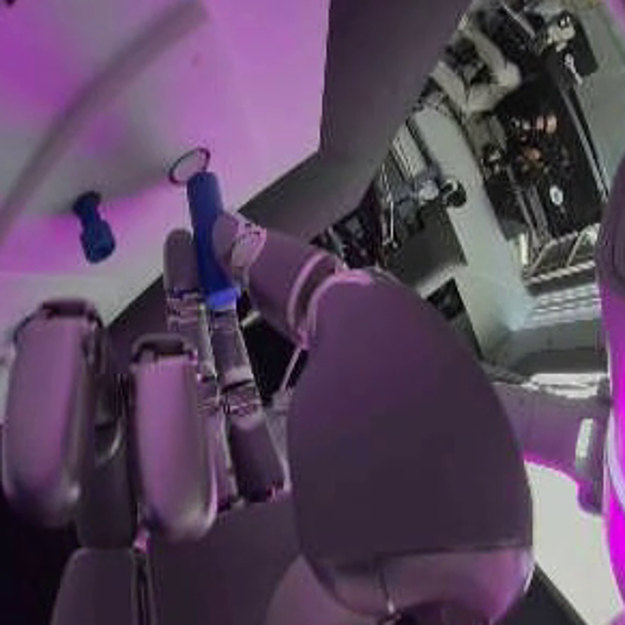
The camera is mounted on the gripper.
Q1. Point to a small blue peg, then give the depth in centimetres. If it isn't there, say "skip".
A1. (95, 226), 8.8 cm

